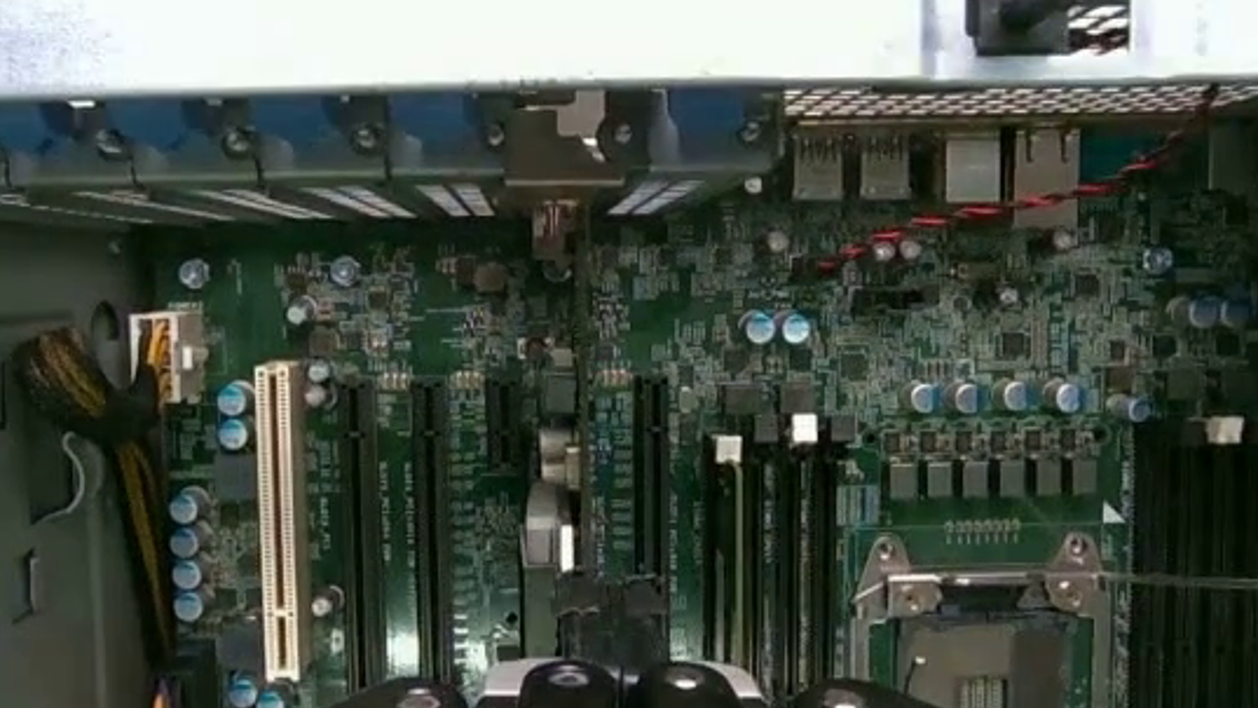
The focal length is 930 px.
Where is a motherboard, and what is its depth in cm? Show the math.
Location: (849, 425)
Endpoints: (164, 438), (1138, 466)
Span in the image = √((1138 - 164)² + (466 - 438)²) = 974 px
Physical span ≈ 27.7 cm
Distance = focal length × physical span / span in the image = 930 × 27.7 / 974 = 26.4 cm
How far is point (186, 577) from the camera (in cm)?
25.3
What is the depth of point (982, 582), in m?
0.260
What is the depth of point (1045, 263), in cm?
25.9
